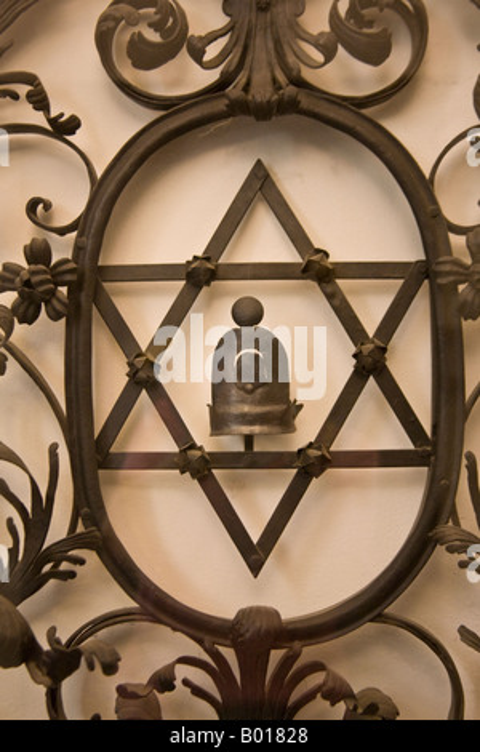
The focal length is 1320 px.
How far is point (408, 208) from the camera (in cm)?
127.1
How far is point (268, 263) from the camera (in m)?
1.263
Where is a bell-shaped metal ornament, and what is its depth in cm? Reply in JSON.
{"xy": [250, 378], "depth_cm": 121.6}
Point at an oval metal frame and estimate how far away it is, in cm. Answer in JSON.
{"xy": [440, 388], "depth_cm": 123.7}
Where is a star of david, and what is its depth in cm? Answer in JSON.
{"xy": [341, 408], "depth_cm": 124.8}
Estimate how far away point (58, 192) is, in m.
1.288
